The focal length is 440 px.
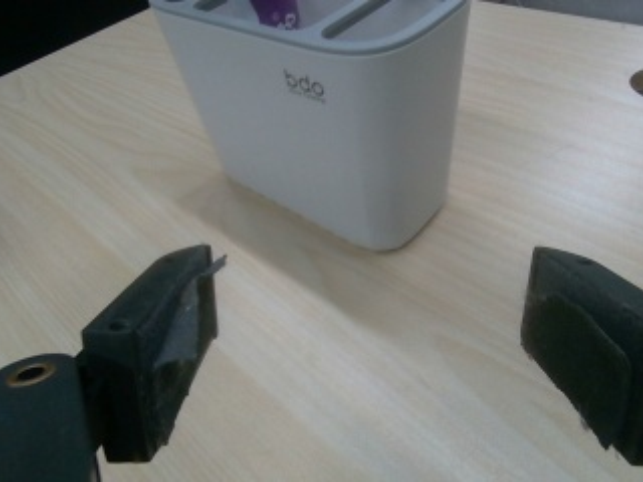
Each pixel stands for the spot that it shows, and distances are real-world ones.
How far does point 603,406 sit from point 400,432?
11.1 centimetres

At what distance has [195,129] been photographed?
339 mm

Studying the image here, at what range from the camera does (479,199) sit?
0.822 ft

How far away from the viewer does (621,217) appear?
0.228m

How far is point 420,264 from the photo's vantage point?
22.6 cm

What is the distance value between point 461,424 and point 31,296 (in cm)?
23.6

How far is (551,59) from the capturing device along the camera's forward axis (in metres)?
0.341

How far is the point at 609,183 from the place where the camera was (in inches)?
9.66

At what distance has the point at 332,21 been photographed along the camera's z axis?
16.5 cm

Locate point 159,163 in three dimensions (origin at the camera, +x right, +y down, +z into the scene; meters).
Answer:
(-0.116, -0.056, 0.316)

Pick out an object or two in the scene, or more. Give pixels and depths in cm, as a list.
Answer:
- holder [336,131]: 17.9 cm

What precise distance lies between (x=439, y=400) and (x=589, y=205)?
5.63 inches

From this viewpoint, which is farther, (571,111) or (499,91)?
(499,91)

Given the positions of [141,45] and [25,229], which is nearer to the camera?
[25,229]

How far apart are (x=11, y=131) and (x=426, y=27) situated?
1.256 feet

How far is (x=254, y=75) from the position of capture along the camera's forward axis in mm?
191

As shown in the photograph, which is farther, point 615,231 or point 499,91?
point 499,91

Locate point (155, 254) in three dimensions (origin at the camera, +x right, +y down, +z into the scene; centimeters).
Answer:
(-9.7, 0.8, 25.7)
